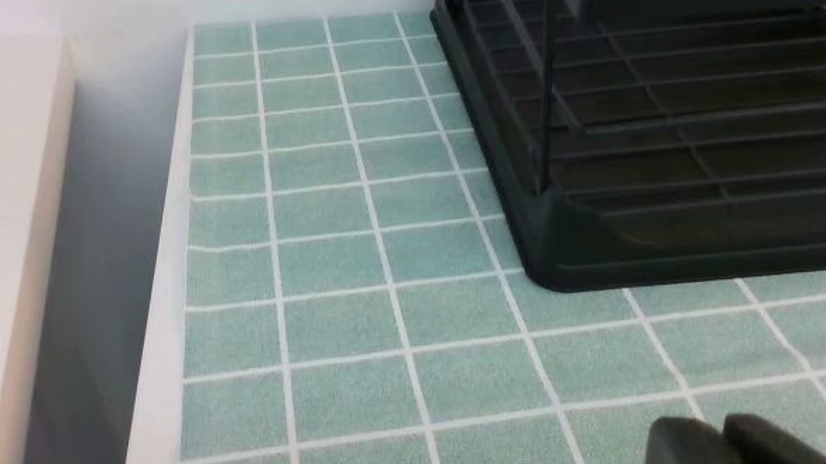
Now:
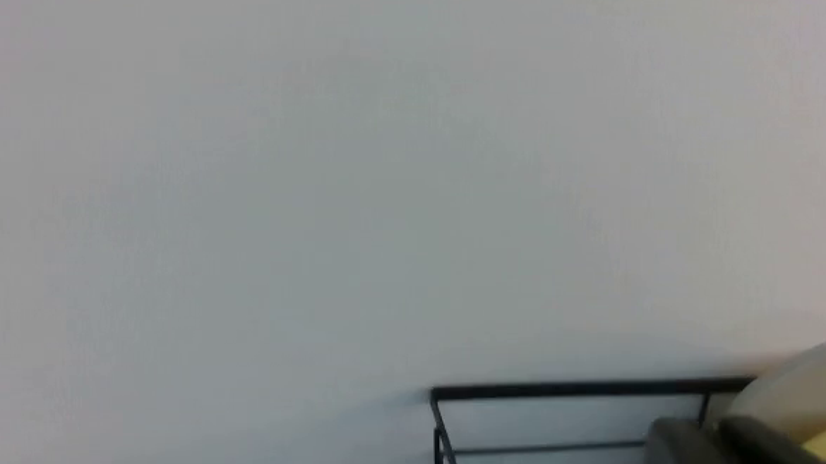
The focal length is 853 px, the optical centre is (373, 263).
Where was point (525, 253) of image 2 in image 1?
out of view
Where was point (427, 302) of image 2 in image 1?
out of view
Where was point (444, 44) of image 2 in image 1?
out of view
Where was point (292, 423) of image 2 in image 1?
out of view
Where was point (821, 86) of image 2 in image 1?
out of view
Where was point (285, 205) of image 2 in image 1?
out of view
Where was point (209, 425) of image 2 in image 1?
out of view
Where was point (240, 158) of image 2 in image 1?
out of view
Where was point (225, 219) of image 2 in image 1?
out of view
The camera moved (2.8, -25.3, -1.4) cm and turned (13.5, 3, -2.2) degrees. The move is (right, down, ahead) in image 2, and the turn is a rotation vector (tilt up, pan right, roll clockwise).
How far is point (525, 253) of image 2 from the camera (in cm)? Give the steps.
Match in image 1: out of view, so can't triangulate
Estimated depth ≈ 52.0 cm
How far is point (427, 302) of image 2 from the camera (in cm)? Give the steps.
Match in image 1: out of view, so can't triangulate
Estimated depth ≈ 52.9 cm
